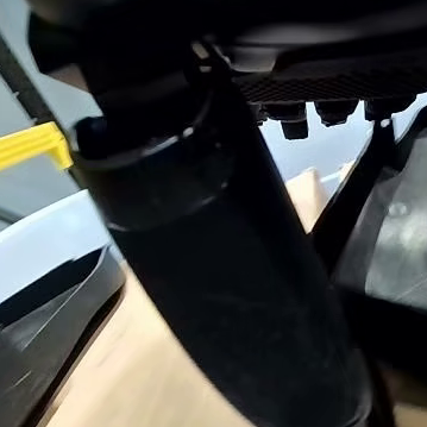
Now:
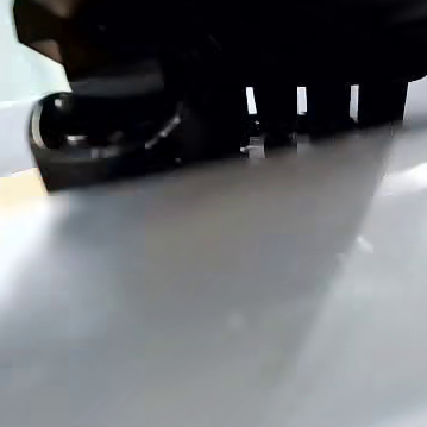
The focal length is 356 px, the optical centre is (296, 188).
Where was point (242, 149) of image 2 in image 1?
moved
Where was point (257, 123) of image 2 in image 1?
moved
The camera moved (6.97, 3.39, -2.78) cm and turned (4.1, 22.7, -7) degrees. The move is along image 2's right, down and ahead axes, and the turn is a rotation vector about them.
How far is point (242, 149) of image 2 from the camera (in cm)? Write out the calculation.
Same point in image 1: it moved, so can't triangulate
Depth by eye ≈ 9.9 cm
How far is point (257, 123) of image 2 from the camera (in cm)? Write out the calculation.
Same point in image 1: it moved, so can't triangulate
Depth by eye ≈ 9.1 cm
